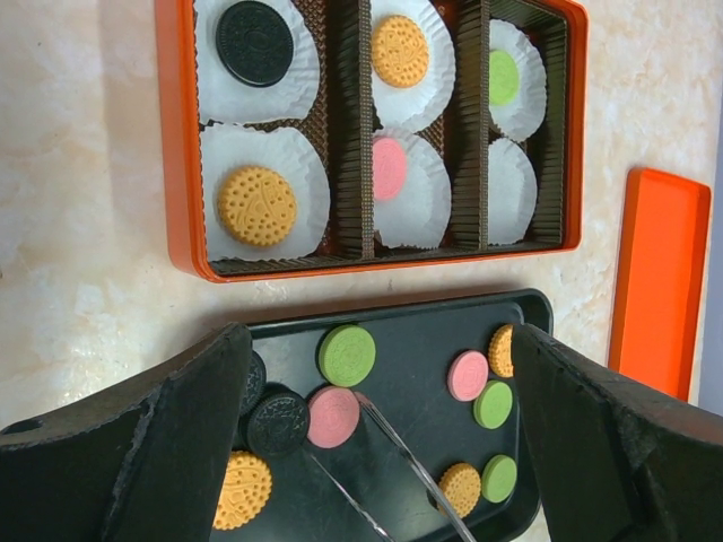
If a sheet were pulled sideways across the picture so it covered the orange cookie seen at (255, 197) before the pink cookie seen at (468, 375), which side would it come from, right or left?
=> left
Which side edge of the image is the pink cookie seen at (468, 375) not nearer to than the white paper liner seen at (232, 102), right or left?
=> left
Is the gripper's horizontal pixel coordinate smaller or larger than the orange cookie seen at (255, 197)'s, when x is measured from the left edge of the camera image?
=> larger
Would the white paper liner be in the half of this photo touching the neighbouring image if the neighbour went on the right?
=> no
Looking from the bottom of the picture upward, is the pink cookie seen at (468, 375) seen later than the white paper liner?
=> no
